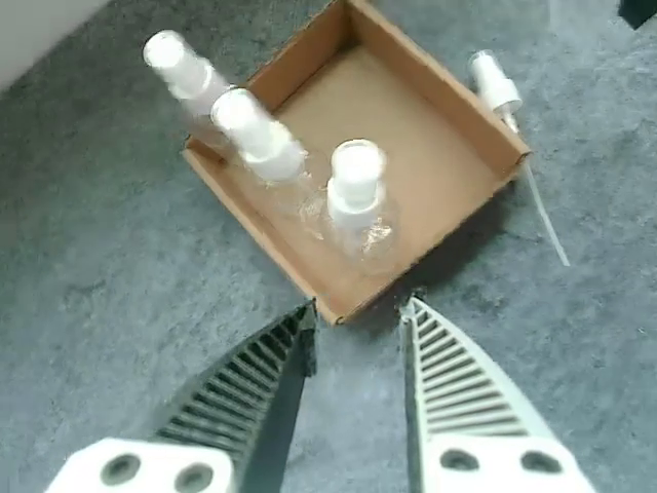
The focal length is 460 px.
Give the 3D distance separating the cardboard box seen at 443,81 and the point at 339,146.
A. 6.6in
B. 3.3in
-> B
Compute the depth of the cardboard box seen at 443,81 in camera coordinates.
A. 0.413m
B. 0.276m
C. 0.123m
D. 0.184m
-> B
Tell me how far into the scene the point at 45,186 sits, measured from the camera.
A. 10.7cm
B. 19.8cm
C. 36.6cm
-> C
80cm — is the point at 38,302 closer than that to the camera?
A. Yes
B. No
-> A
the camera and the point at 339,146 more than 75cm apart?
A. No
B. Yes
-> A
